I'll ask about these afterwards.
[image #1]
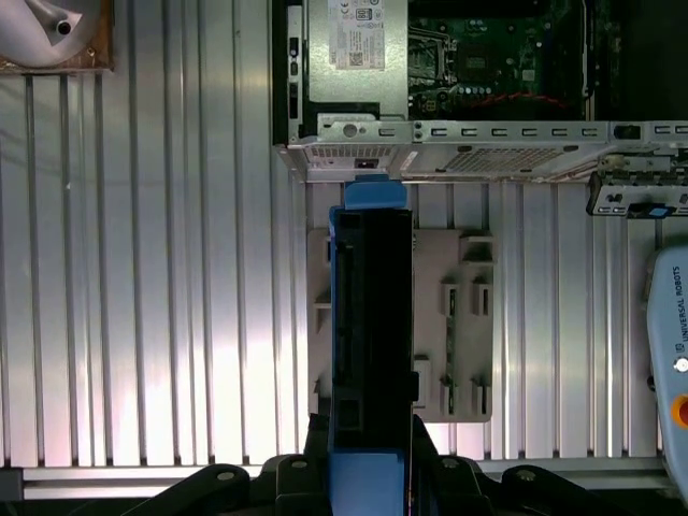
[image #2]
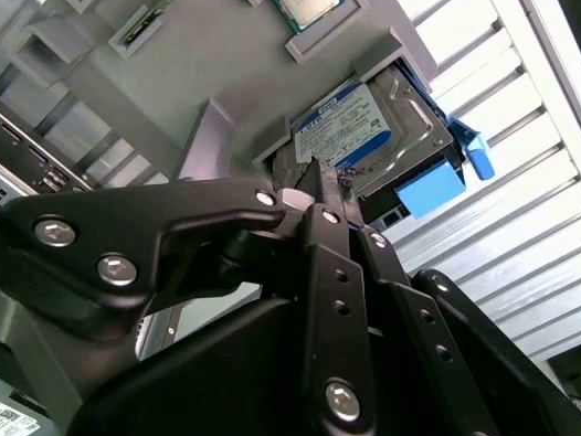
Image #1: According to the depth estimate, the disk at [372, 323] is one hundred twenty-five millimetres from the camera.
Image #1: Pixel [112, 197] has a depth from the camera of four hundred eighty millimetres.
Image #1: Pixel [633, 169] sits three hundred fifty-three millimetres from the camera.
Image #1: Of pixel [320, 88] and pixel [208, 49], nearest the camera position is pixel [320, 88].
